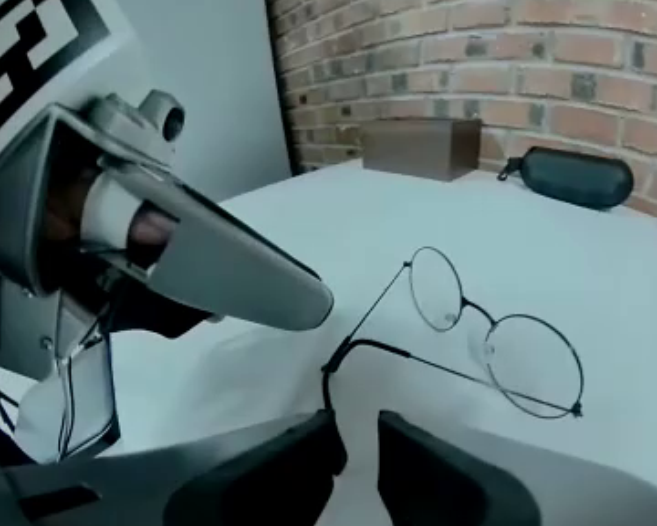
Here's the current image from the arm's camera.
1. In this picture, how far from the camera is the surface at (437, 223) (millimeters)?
Around 305 mm.
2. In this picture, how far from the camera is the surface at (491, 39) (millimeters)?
Around 348 mm.
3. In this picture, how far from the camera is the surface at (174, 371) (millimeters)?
Around 184 mm.
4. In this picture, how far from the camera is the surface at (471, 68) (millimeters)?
Around 402 mm.
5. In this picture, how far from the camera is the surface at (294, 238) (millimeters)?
Around 326 mm.
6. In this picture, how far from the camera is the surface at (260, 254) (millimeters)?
Around 103 mm.
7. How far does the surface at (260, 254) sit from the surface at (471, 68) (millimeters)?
Around 537 mm.
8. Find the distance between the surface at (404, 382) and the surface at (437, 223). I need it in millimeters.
Around 213 mm.
